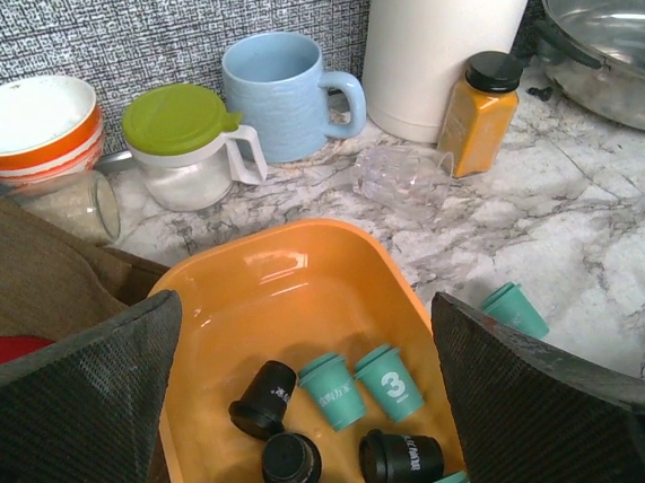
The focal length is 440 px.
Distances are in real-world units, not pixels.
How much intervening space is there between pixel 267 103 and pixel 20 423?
13.51 inches

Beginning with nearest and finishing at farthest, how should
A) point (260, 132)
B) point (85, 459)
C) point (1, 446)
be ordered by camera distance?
1. point (1, 446)
2. point (85, 459)
3. point (260, 132)

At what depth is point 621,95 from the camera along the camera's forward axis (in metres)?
0.439

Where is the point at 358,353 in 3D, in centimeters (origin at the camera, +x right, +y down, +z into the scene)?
(2.6, 8.0, 31.5)

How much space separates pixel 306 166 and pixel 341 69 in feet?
0.556

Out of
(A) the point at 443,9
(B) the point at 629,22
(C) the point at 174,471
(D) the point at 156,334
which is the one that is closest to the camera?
(D) the point at 156,334

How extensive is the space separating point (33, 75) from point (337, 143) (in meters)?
0.292

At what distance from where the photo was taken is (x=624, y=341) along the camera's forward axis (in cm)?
32.7

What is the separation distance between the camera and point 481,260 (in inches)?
14.65

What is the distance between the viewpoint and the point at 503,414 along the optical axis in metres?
0.095

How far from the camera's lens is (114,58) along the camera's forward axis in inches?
16.53

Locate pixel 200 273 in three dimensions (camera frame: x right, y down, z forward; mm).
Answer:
(-83, 22, 297)

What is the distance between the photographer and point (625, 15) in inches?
21.63

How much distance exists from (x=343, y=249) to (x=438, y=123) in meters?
0.189

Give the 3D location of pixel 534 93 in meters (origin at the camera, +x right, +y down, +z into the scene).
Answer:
(0.243, -0.170, 0.513)

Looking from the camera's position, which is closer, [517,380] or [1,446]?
[1,446]

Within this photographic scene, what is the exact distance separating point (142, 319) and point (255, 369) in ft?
0.662

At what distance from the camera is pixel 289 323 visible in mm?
328

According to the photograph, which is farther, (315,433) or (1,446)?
(315,433)

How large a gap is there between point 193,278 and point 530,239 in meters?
0.283

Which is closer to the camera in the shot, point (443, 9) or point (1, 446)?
point (1, 446)

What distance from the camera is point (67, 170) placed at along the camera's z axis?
0.361 meters

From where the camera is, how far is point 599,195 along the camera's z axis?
0.421 metres
